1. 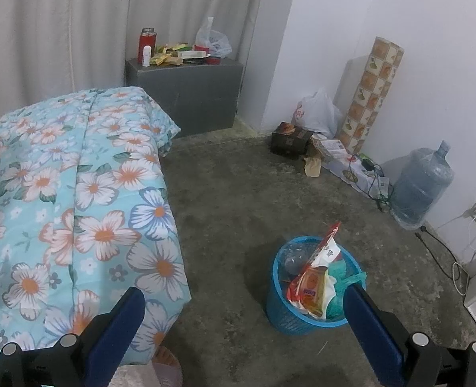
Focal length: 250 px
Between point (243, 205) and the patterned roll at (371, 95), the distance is 91.7 cm.
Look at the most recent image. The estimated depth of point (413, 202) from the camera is 101.7 cm.
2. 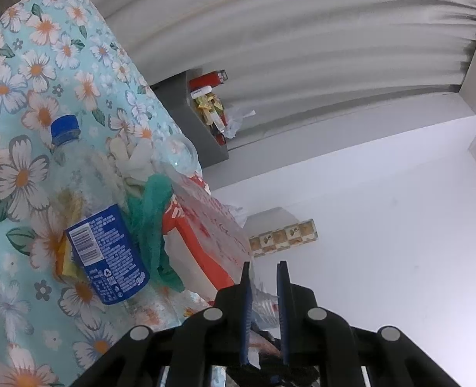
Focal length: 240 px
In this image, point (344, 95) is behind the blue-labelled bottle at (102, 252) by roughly 130.1 cm.
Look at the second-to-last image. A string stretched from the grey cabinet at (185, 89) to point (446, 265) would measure 162.2 cm.
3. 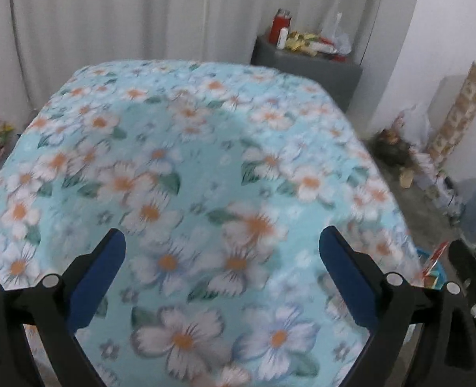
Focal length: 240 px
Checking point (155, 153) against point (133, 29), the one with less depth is point (155, 153).
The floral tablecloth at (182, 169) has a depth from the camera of 28.9 cm.
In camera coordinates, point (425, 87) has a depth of 109.9 cm.
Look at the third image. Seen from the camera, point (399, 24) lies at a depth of 84.3 cm.
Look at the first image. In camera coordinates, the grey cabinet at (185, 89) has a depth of 110.2 cm.
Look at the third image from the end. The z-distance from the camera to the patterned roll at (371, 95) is 111.3 cm.
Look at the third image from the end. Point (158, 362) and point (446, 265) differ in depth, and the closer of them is point (158, 362).
